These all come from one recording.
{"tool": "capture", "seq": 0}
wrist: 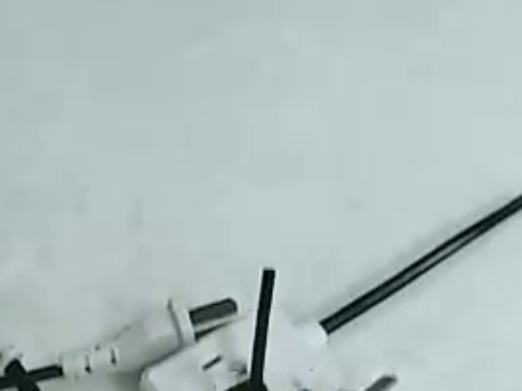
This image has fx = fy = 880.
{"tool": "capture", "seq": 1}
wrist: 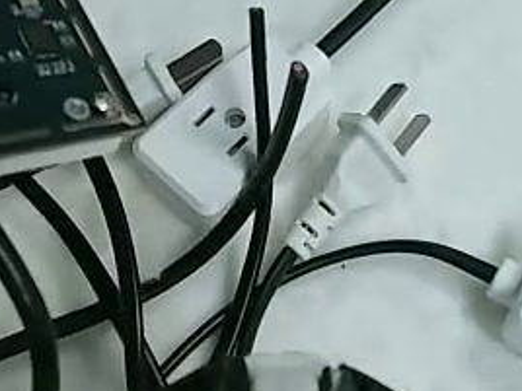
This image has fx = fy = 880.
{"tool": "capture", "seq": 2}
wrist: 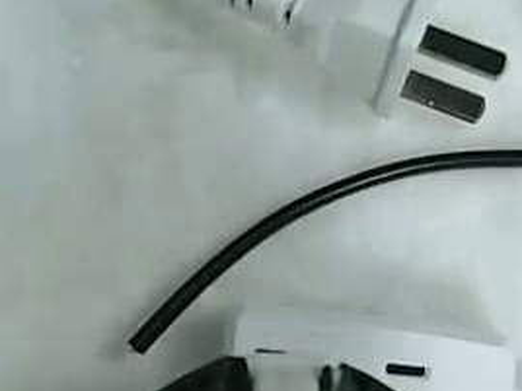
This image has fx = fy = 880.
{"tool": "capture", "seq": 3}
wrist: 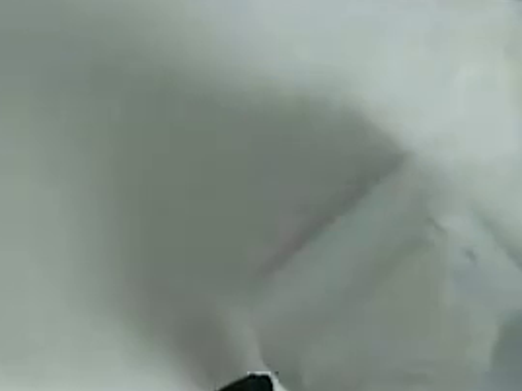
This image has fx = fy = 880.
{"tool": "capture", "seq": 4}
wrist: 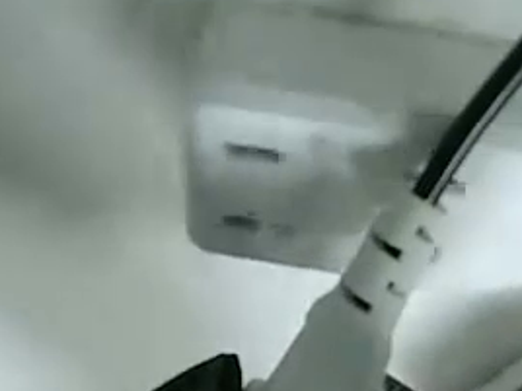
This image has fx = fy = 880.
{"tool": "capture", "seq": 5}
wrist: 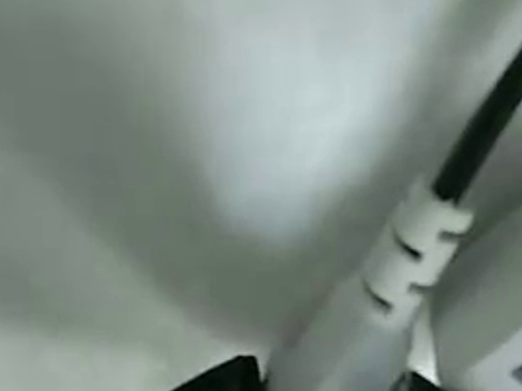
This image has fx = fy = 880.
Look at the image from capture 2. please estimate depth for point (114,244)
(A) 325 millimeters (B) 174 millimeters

B

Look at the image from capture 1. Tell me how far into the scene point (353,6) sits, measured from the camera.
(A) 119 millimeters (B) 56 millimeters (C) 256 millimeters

C

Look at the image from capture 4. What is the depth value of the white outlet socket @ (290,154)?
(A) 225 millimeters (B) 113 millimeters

B

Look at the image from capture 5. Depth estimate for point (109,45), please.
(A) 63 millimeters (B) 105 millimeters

B

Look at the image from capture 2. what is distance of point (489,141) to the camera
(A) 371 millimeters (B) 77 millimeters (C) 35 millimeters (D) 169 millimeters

D

